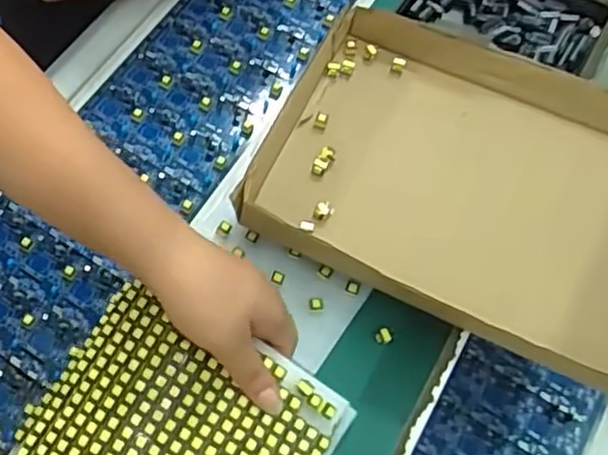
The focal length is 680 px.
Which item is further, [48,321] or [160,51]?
[160,51]

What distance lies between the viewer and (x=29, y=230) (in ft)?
1.673

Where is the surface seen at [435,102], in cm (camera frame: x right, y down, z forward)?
(10.1, -9.9, 56.4)

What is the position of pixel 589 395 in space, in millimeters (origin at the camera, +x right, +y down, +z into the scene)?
(236, 142, 625)

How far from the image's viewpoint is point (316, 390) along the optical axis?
0.444m

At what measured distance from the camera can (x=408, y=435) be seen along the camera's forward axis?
1.460 ft

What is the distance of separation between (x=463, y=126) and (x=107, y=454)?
14.42 inches

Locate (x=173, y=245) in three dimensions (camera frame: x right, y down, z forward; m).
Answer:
(-0.074, 0.010, 0.377)

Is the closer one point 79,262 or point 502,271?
point 79,262

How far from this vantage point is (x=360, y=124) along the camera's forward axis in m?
0.545

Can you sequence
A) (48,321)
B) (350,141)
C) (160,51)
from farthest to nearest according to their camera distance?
(160,51) > (350,141) > (48,321)

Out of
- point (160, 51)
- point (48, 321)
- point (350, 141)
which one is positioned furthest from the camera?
point (160, 51)

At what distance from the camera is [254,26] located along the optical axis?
63.7 centimetres

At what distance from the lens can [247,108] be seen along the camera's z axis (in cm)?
59.8

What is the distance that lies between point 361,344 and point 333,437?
0.081 m

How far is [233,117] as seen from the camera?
0.591 m

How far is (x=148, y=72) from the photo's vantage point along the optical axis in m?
0.594

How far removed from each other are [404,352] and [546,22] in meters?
0.331

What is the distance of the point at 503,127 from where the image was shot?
569 mm

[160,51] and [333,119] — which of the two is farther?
[160,51]

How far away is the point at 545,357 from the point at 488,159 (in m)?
0.177

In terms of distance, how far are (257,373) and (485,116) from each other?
0.951 ft
